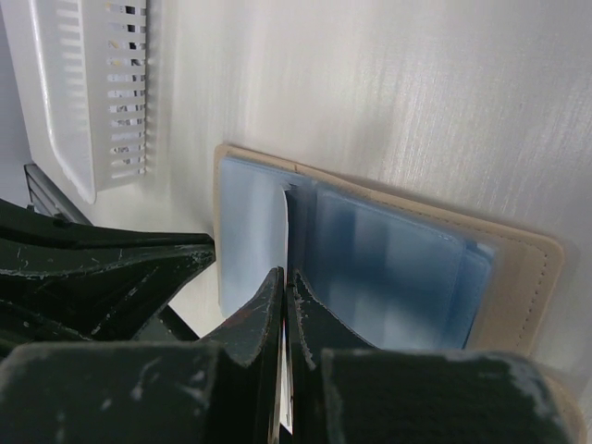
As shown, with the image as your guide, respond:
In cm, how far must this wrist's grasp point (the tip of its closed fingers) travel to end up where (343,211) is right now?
3.5

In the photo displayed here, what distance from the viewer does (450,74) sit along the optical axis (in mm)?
104

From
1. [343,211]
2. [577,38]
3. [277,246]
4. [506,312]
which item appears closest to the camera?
[577,38]

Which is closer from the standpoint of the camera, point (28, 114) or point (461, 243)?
point (461, 243)

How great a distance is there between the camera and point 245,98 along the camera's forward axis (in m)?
0.173

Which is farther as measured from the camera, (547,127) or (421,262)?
(421,262)

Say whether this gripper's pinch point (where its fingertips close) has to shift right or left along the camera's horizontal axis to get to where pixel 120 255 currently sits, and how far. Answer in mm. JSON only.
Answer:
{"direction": "left", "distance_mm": 85}

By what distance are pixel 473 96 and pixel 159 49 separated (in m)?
0.194

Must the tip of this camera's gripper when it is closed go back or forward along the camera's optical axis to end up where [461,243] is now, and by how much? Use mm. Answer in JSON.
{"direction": "back", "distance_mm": 40}

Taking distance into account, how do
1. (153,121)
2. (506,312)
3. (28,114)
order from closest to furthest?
(506,312) < (153,121) < (28,114)

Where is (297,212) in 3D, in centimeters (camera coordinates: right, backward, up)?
(0.1, -15.4, 0.5)

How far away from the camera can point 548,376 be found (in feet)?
0.334

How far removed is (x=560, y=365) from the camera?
98mm

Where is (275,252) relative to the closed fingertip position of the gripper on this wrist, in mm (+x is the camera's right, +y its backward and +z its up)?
(-6, -21, 8)

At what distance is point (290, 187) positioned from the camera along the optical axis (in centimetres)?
15.5

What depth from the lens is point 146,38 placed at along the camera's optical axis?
22.9cm

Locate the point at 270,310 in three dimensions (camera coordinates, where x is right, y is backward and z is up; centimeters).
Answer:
(-0.7, -9.6, -2.3)

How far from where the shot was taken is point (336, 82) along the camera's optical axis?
0.438 ft

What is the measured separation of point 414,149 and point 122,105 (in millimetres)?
197

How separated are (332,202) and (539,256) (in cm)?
7.0

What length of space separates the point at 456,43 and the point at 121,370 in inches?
4.42

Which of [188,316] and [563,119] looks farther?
[188,316]

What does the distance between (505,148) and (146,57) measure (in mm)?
224

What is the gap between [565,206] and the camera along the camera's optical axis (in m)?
0.091

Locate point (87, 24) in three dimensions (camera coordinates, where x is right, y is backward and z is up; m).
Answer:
(-0.112, -0.192, 0.108)

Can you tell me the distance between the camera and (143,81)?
0.779ft

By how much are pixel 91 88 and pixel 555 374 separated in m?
0.254
